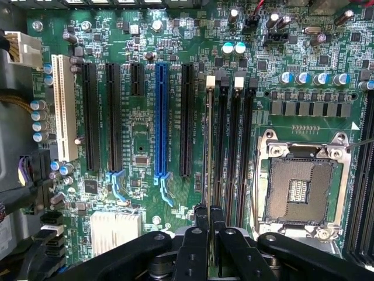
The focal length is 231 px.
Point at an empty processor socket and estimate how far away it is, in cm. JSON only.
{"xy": [299, 188], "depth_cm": 19.2}
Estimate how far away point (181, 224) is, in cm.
20.8
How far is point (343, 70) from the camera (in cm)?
17.4
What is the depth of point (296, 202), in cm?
19.4
